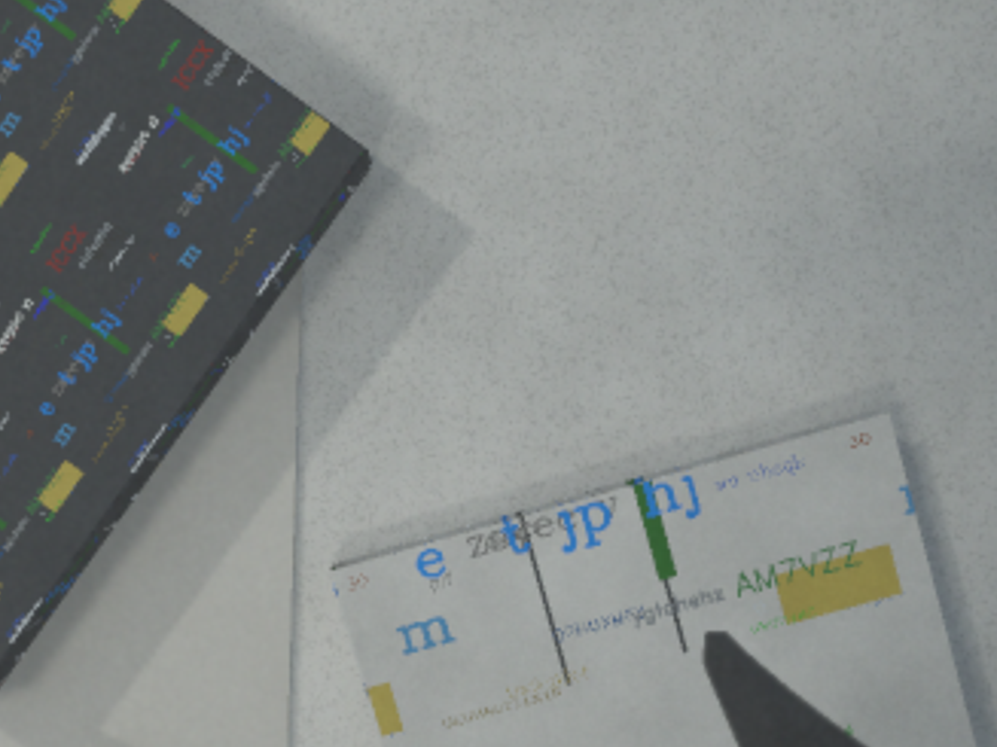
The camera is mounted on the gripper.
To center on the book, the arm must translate right.
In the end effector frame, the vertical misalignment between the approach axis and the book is 8.3 cm down.
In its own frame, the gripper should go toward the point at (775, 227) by 11.6 cm right and 3.4 cm up.
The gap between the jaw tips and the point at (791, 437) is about 19.4 cm.
